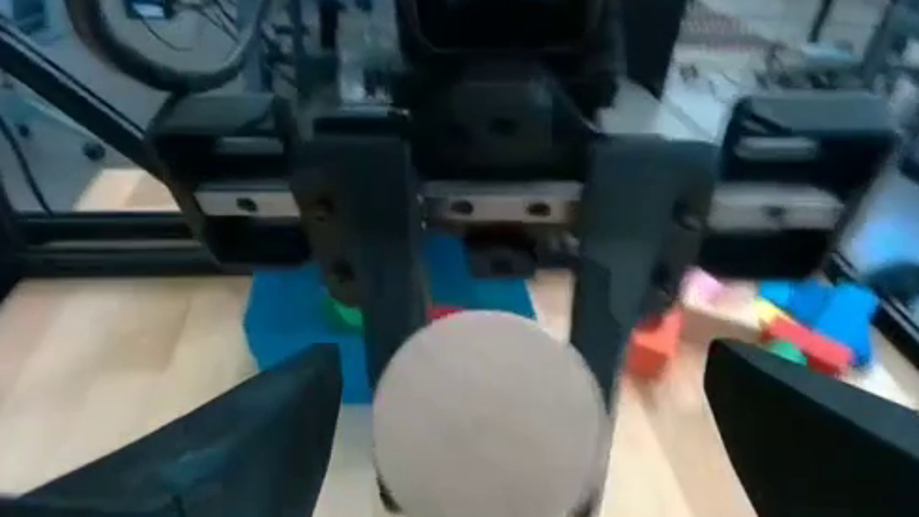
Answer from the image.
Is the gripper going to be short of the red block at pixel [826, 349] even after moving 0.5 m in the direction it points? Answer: No
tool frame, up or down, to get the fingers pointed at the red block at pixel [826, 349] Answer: Down
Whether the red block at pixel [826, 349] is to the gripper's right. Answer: Yes
